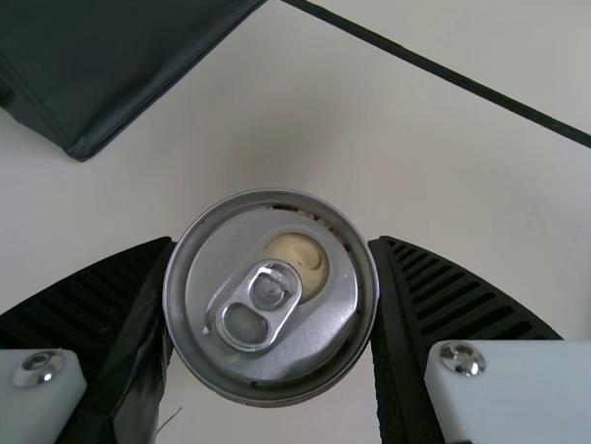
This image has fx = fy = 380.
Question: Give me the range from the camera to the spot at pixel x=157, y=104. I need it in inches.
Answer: The camera sees the spot at pixel x=157, y=104 at a depth of 13.9 in.

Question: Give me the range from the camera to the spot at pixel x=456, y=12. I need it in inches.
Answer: The camera sees the spot at pixel x=456, y=12 at a depth of 16.8 in.

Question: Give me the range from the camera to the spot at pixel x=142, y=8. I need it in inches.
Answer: The camera sees the spot at pixel x=142, y=8 at a depth of 12.5 in.

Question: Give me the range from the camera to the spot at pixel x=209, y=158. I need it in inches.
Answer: The camera sees the spot at pixel x=209, y=158 at a depth of 13.2 in.

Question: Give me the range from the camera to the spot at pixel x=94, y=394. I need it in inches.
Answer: The camera sees the spot at pixel x=94, y=394 at a depth of 2.7 in.

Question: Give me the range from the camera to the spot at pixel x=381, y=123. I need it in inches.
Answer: The camera sees the spot at pixel x=381, y=123 at a depth of 14.1 in.

